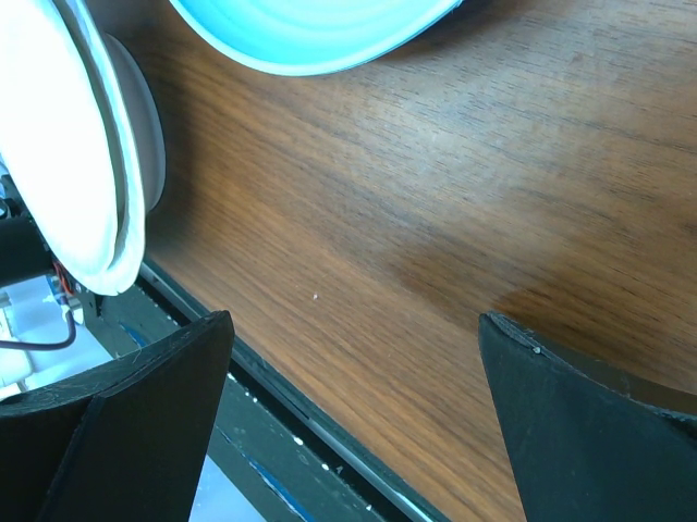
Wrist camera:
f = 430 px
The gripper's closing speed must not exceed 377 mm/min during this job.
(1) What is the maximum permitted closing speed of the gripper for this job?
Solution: The maximum permitted closing speed is 377 mm/min.
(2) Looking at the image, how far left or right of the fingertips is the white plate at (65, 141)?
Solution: Left 16.7 centimetres
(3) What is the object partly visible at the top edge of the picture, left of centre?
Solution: It is a light blue dish with a rounded rim.
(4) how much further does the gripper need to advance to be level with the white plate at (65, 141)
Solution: 13.0 centimetres
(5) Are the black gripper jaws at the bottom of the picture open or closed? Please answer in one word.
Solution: Open
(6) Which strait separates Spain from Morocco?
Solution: The Strait of Gibraltar separates Spain from Morocco.
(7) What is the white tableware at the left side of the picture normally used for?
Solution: It is normally used for holding or serving food.
